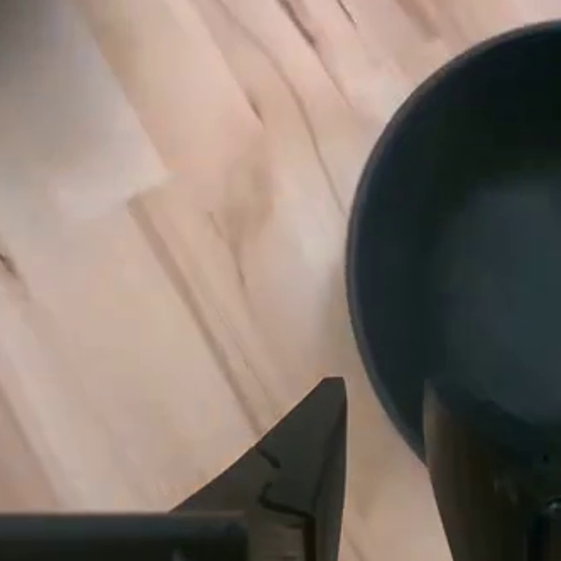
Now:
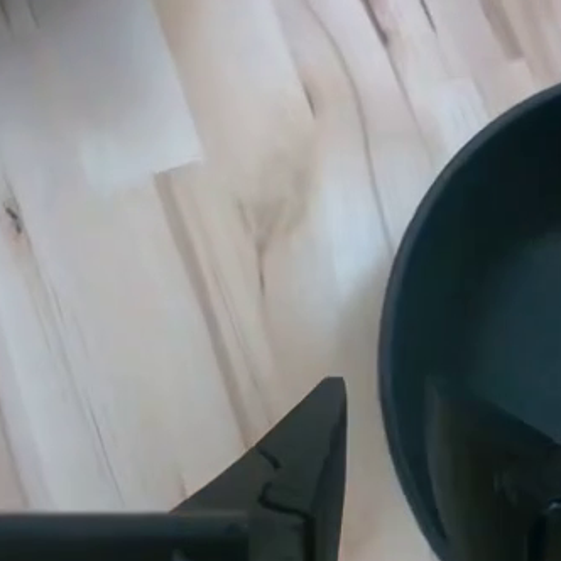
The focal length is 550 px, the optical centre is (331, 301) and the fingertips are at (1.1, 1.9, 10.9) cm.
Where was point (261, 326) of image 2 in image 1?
[247, 318]
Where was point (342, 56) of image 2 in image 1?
[275, 62]
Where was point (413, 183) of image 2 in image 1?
[359, 162]
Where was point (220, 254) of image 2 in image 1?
[199, 260]
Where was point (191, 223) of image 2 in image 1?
[168, 237]
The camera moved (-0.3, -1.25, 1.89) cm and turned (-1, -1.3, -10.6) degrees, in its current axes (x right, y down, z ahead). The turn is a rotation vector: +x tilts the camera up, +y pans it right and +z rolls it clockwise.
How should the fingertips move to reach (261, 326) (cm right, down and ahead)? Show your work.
Same point in image 1: (247, 318)
Lens distortion: small
Corrected for the turn = (247, 318) rotated by (1, 1.3, 10.6) degrees = (259, 294)
Parallax in y = 294 − 326 = -32 px
Pixels from centre = 294 − 301 = -7 px
Depth = (focal length × move down − pixels from centre × move ahead) / parallax = (550 × (-1.25) − (-7) × 1.89) / (-32) = (-687.5 − (-13.23)) / (-32) = -674.27 / (-32) = 21.1 cm
Right of the camera = (x − centre x) × depth / focal length = (261 − 331) × 21.1 / 550 = -2.7 cm
Down from the camera = (y − centre y) × depth / focal length = (326 − 301) × 21.1 / 550 = 1.0 cm
From the fingertips = (right, down, depth) − fingertips = (-2.7, 1.0, 21.1) − (1.1, 1.9, 10.9) = (-3.8, -0.9, 10.2) cm
Between the fingers? no
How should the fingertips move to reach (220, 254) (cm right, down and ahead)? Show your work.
Same point in image 1: (199, 260)
Lens distortion: small
Corrected for the turn = (199, 260) rotated by (1, 1.3, 10.6) degrees = (222, 228)
Parallax in y = 228 − 254 = -26 px
Pixels from centre = 228 − 301 = -73 px
Depth = (focal length × move down − pixels from centre × move ahead) / parallax = (550 × (-1.25) − (-73) × 1.89) / (-26) = (-687.5 − (-137.97)) / (-26) = -549.53 / (-26) = 21.1 cm
Right of the camera = (x − centre x) × depth / focal length = (220 − 331) × 21.1 / 550 = -4.3 cm
Down from the camera = (y − centre y) × depth / focal length = (254 − 301) × 21.1 / 550 = -1.8 cm
From the fingertips = (right, down, depth) − fingertips = (-4.3, -1.8, 21.1) − (1.1, 1.9, 10.9) = (-5.4, -3.7, 10.2) cm
Between the fingers? no
